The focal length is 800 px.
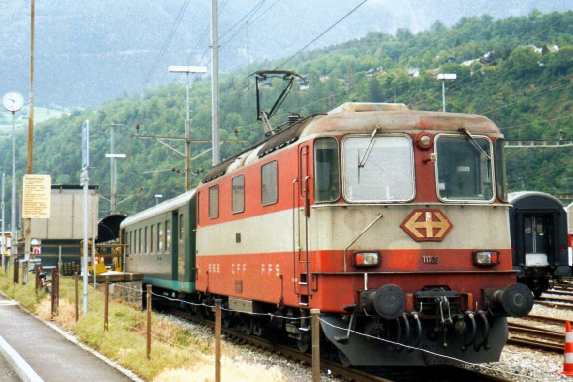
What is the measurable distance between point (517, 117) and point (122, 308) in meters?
51.5

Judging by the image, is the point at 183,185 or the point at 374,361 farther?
the point at 183,185

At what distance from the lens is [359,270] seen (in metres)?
9.61

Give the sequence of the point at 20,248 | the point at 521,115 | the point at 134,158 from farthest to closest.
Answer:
the point at 134,158, the point at 521,115, the point at 20,248

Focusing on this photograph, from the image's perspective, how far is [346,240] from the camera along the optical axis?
9.68 meters

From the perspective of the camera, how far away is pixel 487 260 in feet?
32.5

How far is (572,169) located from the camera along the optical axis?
191 ft

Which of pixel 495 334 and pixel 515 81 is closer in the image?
pixel 495 334

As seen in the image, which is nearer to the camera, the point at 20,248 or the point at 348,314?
the point at 348,314

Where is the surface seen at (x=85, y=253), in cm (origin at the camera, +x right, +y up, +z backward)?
(-389, -121, -1541)

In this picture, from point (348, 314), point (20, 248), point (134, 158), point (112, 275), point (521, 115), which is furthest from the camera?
point (134, 158)

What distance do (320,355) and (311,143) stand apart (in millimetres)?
3649

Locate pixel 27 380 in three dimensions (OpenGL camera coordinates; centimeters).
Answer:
(-315, -231, -971)

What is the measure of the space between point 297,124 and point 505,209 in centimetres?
309

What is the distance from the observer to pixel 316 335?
7.24 metres

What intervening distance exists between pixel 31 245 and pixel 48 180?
356cm

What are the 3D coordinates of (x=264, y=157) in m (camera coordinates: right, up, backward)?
(-0.34, 0.52, -12.30)

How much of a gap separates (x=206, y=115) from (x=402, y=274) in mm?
54586

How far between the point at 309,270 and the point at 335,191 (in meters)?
1.06

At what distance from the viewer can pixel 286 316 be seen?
12063 mm

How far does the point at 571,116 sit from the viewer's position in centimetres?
5913

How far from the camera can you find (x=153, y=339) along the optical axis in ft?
40.3

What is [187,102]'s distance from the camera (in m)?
35.8
